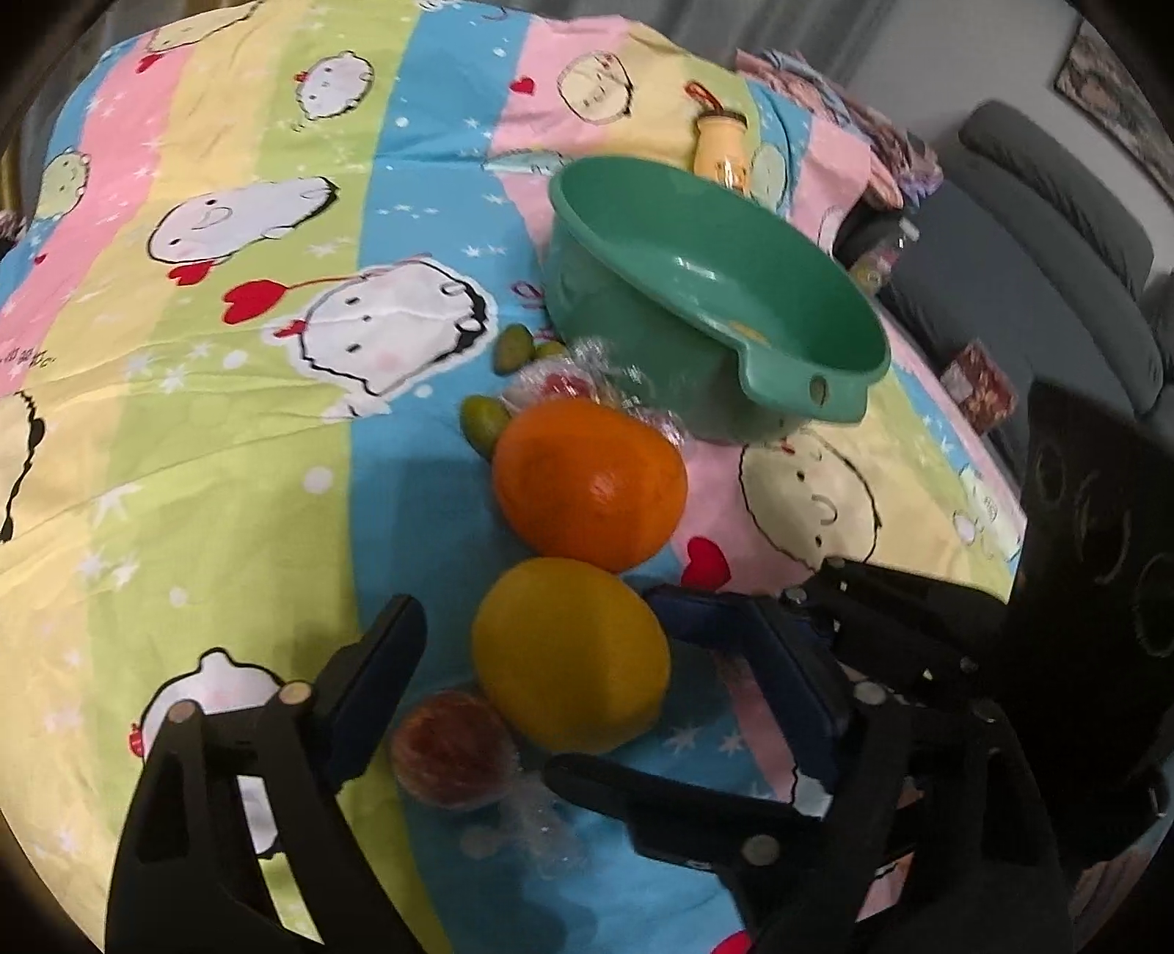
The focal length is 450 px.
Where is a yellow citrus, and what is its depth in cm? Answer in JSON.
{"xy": [569, 654], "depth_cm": 9.9}
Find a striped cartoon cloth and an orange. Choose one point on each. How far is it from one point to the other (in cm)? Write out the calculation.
Striped cartoon cloth: at (221, 456), depth ≈ 13.4 cm
Orange: at (588, 485), depth ≈ 12.6 cm
Offset in the image plane ≈ 14.5 cm
Depth offset = 13.4 - 12.6 = 0.8 cm
Total distance = √(offset in the image plane² + depth offset²) = √(14.5² + 0.8²) = 14.5 cm
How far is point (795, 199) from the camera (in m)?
0.555
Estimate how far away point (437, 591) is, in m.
0.139
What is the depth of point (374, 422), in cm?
16.7
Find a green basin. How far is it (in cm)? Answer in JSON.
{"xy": [720, 294], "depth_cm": 30.4}
